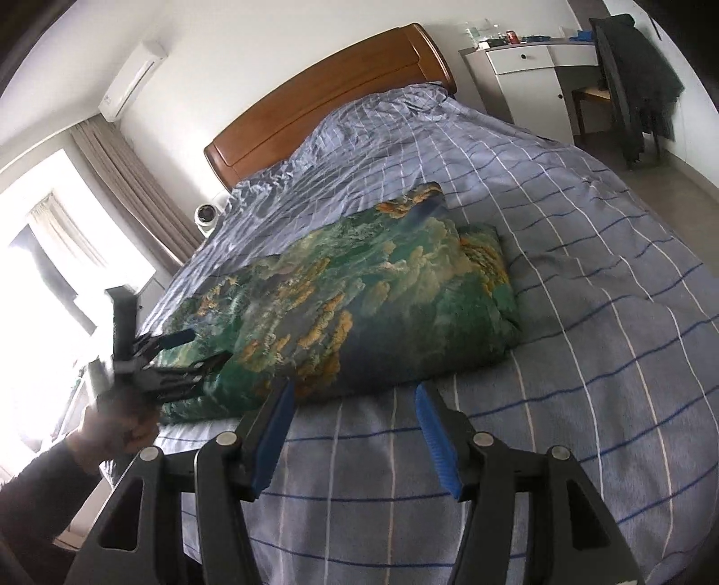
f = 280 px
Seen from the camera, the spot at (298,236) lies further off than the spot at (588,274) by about 45.5 cm.
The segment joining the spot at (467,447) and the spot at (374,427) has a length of 10.5 cm.
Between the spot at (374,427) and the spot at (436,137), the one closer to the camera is the spot at (374,427).
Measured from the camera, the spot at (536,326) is 17.7 cm away.
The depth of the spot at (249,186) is 156.0 cm.
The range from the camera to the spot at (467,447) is 7.3 cm.
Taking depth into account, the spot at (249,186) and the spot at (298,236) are 123.5 cm apart.
